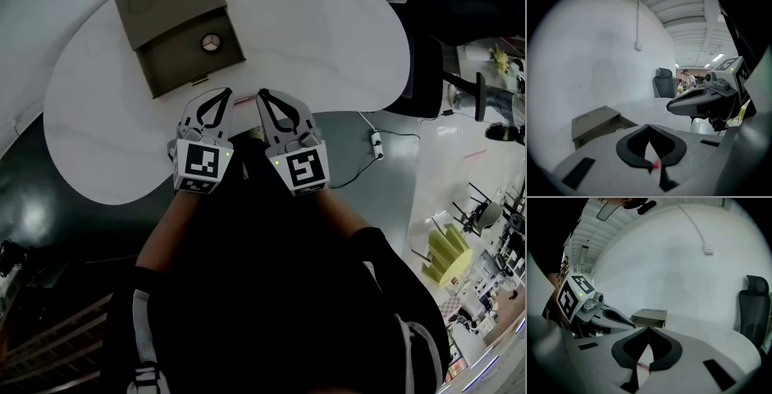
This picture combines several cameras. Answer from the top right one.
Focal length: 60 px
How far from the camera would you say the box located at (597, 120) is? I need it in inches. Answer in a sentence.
From the viewpoint of this photo, the box located at (597, 120) is 7.4 in away.
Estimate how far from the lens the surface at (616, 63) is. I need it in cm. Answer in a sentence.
The z-distance from the camera to the surface at (616, 63) is 37.2 cm.
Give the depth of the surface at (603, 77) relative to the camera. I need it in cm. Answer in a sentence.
The camera sees the surface at (603, 77) at a depth of 32.3 cm.
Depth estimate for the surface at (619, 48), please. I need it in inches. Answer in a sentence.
The surface at (619, 48) lies at roughly 13.8 in from the camera.
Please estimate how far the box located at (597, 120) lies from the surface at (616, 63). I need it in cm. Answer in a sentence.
The vector from the box located at (597, 120) to the surface at (616, 63) has a length of 41.2 cm.
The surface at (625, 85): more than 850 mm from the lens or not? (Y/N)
N.
